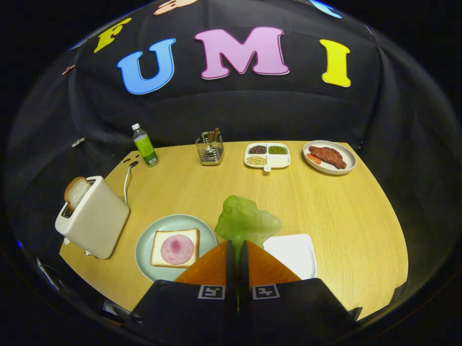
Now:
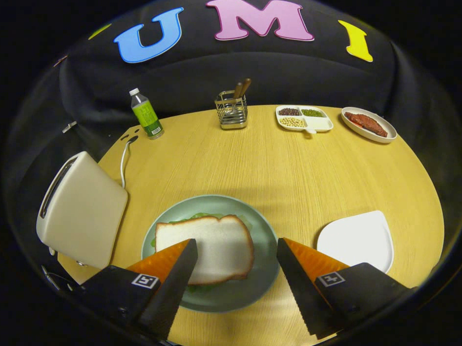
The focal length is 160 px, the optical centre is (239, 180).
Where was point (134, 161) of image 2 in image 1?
[134, 184]
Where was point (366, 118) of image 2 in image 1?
[327, 151]
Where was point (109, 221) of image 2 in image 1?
[114, 227]
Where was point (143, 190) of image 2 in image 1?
[140, 208]
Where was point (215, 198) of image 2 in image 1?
[186, 217]
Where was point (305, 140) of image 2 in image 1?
[262, 176]
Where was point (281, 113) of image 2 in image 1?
[250, 151]
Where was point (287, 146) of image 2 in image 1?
[246, 181]
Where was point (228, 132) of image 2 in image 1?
[206, 167]
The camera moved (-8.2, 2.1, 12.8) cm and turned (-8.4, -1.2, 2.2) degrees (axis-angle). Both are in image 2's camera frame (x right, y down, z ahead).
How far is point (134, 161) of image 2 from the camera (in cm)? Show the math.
Match in image 1: (134, 184)
Lens distortion: too large to triangulate
Depth by eye ≈ 42.6 cm
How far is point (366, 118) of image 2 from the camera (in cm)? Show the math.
Match in image 1: (327, 151)
Lens distortion: too large to triangulate
Depth by eye ≈ 34.9 cm
